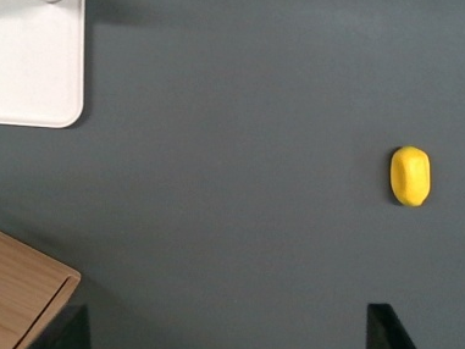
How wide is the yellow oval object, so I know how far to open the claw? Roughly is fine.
My estimate is 5 cm.
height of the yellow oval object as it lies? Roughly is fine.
Its top is 5 cm up.
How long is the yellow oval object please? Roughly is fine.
That's around 8 cm.
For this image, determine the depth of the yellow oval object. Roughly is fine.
I'd estimate 61 cm.
